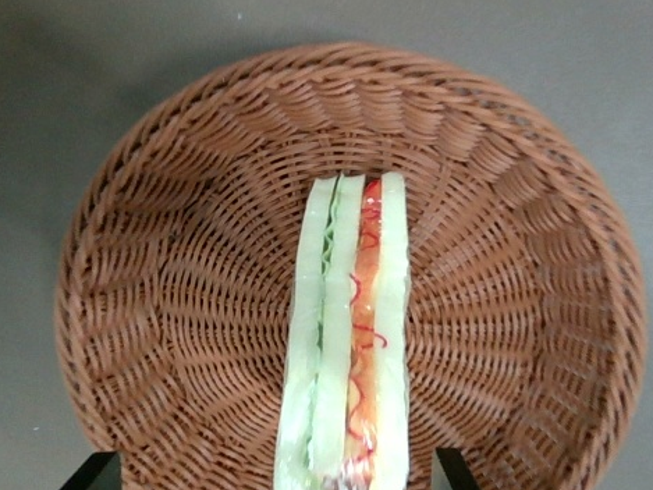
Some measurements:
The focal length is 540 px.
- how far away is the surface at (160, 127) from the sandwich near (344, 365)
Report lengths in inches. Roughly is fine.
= 5
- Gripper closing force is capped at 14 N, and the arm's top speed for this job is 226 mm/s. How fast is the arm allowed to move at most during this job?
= The arm may move at up to 226 mm/s.
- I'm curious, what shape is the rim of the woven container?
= The rim of the woven container is round.
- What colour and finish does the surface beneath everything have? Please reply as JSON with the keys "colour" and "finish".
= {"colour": "grey", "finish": "plain"}
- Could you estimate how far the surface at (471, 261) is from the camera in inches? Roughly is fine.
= 11
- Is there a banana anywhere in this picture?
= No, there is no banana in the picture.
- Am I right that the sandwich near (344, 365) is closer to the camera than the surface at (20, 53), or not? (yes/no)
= yes
